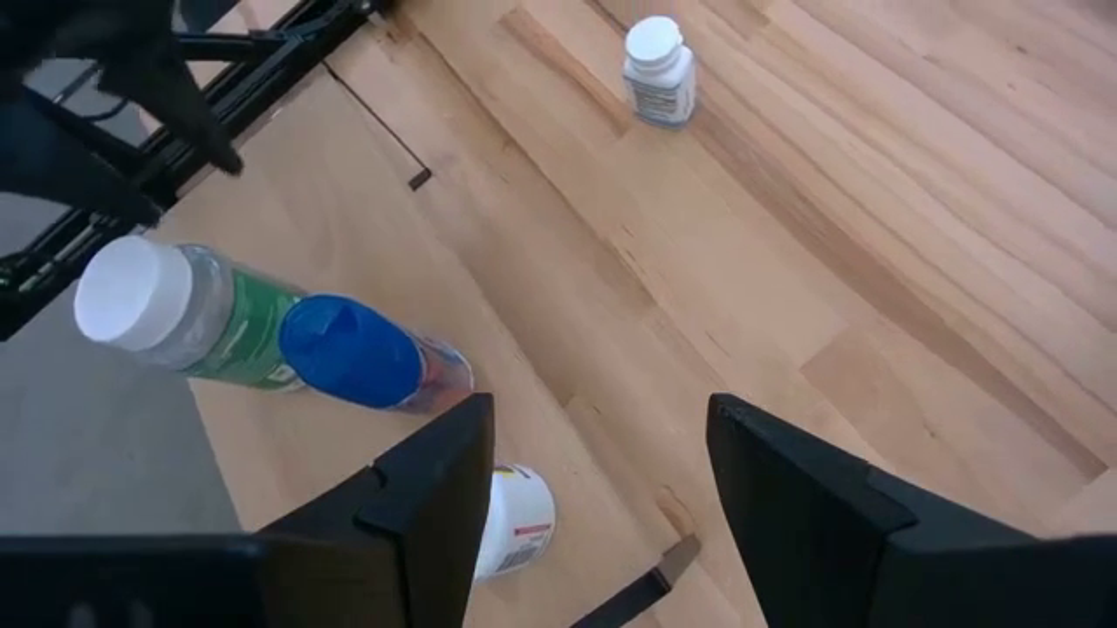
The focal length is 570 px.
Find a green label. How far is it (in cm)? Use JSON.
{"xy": [246, 363], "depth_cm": 28.9}
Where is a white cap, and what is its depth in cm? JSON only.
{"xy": [137, 278], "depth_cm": 25.5}
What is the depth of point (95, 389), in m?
1.655
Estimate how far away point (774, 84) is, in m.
0.465
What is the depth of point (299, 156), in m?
0.400
